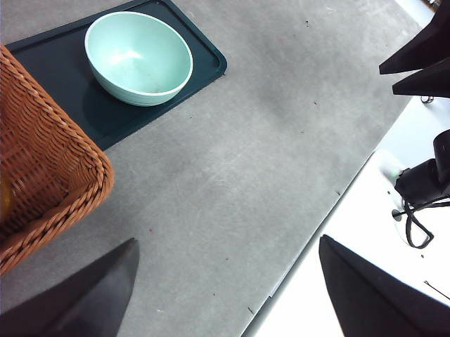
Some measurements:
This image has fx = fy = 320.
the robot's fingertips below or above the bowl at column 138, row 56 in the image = below
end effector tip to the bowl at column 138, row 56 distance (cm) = 37.0
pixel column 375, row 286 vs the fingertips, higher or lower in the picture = lower
